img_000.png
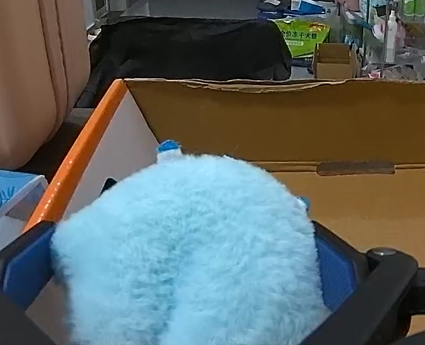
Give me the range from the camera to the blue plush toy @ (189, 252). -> The estimated depth of the blue plush toy @ (189, 252) from the camera is 0.13m.
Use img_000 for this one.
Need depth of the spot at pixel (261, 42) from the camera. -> The picture puts the spot at pixel (261, 42) at a depth of 1.01m.
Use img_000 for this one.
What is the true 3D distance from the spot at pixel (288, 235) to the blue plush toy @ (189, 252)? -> In the real scene, the spot at pixel (288, 235) and the blue plush toy @ (189, 252) are separated by 0.03m, point to point.
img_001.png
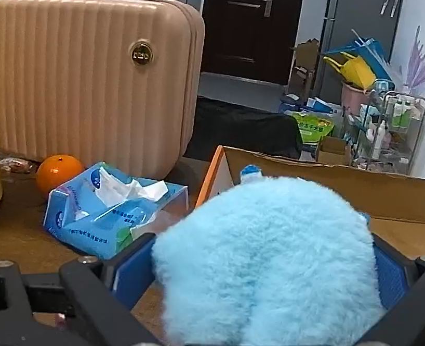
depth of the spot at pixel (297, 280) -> Seen from the camera, the spot at pixel (297, 280) lies at a depth of 0.11m.
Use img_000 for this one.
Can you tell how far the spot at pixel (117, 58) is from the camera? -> Along the camera's viewing axis, the spot at pixel (117, 58) is 1.12m out.
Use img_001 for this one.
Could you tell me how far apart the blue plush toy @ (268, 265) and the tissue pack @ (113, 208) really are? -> Going straight from the blue plush toy @ (268, 265) to the tissue pack @ (113, 208) covers 0.27m.
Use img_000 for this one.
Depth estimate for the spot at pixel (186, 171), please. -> The camera is separated from the spot at pixel (186, 171) by 0.14m.
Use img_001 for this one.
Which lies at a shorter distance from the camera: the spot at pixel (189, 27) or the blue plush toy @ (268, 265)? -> Of the spot at pixel (189, 27) and the blue plush toy @ (268, 265), the camera is closer to the blue plush toy @ (268, 265).
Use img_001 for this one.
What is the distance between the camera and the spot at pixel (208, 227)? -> The spot at pixel (208, 227) has a depth from the camera of 0.13m.
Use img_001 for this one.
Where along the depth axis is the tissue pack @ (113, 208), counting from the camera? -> Looking through the camera, the tissue pack @ (113, 208) is about 0.37m away.
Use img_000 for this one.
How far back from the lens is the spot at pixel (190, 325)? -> From the lens, the spot at pixel (190, 325) is about 0.11m away.
